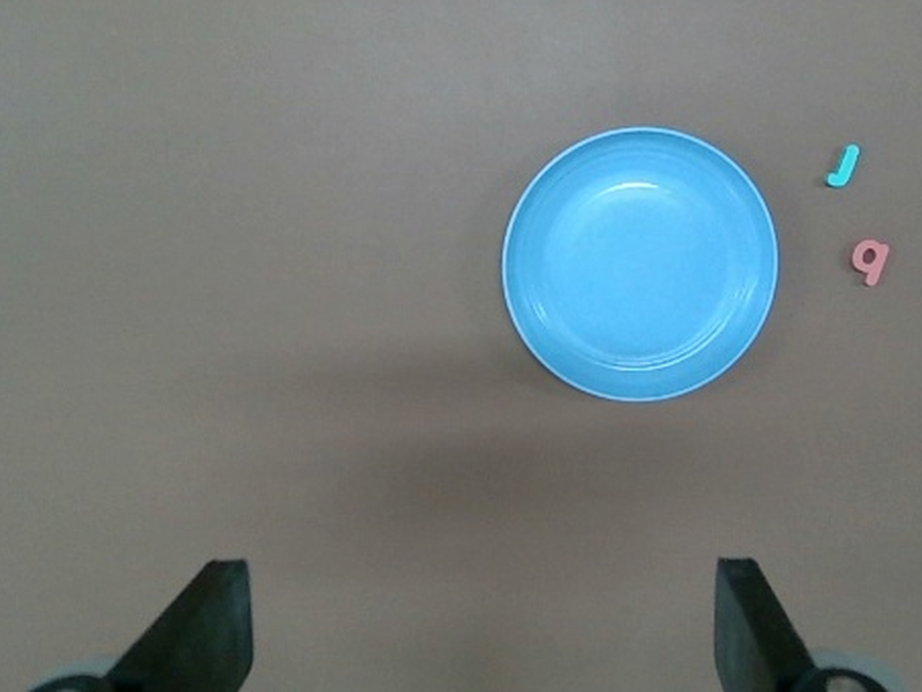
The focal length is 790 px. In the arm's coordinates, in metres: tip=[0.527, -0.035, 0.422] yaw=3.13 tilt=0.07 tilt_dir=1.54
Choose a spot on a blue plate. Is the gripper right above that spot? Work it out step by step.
Blue plate: at (640, 253)
Going straight down, the gripper lands at: (522, 272)
Error right in the picture ≈ 0.087 m
Error up in the picture ≈ 0.010 m
Picture right, in the arm's axes = (cos(yaw), sin(yaw)) = (cos(3.13), sin(3.13)) = (-1.000, 0.012)
Picture up, in the arm's axes = (-sin(yaw), cos(yaw)) = (-0.012, -1.000)
Move = error right × picture right + error up × picture up = 0.087 × (-1.000, 0.012) + 0.010 × (-0.012, -1.000) = (-0.087, -0.009) m
Goal = tip + move = (0.527, -0.035) + (-0.087, -0.009) = (0.440, -0.044) m
Distance to move = √((-0.087)² + (-0.009)²) = 0.087 m
Lined up (within 0.02 m)? 0.087 ≥ 0.02, so no
